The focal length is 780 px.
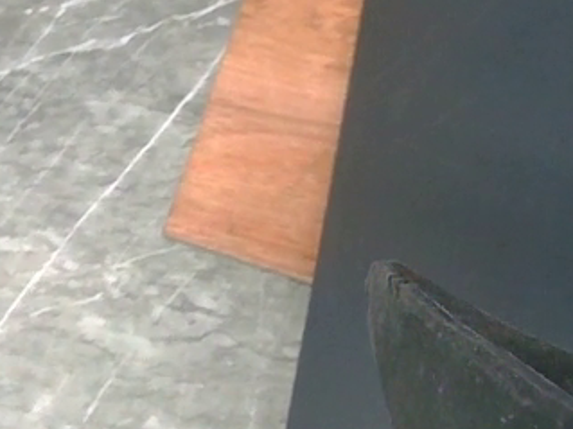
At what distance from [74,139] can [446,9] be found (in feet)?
0.782

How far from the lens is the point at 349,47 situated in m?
0.497

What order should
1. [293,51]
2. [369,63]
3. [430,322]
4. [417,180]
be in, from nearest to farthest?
[430,322] → [417,180] → [369,63] → [293,51]

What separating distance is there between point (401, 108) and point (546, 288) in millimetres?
145

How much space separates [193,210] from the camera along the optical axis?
1.550 ft

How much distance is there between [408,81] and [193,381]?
8.31 inches

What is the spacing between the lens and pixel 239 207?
0.474 m

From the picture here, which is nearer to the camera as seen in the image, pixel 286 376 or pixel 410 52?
pixel 410 52

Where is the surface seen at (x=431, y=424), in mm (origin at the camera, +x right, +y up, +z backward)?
(20, -30, -117)

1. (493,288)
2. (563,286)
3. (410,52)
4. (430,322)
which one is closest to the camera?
(430,322)

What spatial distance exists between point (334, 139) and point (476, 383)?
39.1cm

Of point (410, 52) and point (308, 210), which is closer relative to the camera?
point (410, 52)

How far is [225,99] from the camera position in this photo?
19.21 inches

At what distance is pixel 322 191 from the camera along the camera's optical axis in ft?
1.570

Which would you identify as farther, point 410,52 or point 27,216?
point 27,216

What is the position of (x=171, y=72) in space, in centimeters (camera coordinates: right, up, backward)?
(-7.6, 9.3, -50.1)

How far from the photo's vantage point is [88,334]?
18.32 inches

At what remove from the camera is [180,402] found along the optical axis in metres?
0.461

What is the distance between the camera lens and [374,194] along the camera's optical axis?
415mm

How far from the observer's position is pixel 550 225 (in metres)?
0.303

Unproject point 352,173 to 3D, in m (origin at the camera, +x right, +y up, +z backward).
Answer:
(0.035, 0.023, -0.441)

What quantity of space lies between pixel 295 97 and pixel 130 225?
0.426 feet

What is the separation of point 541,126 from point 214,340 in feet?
0.765
